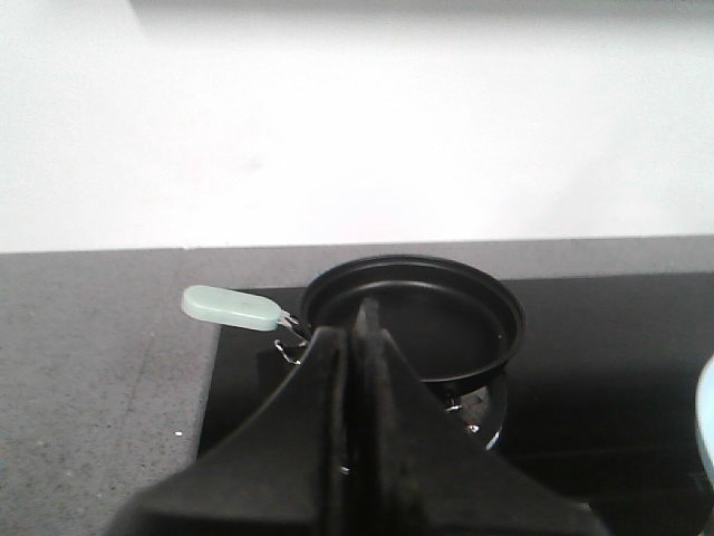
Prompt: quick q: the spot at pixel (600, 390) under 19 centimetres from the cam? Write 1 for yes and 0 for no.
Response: 0

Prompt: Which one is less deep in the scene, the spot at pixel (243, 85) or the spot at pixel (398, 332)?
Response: the spot at pixel (398, 332)

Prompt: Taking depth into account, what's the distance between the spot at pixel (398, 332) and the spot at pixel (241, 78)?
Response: ~32.6 centimetres

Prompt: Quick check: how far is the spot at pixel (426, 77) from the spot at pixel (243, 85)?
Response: ~19.7 centimetres

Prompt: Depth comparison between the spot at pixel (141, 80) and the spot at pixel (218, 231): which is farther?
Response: the spot at pixel (218, 231)

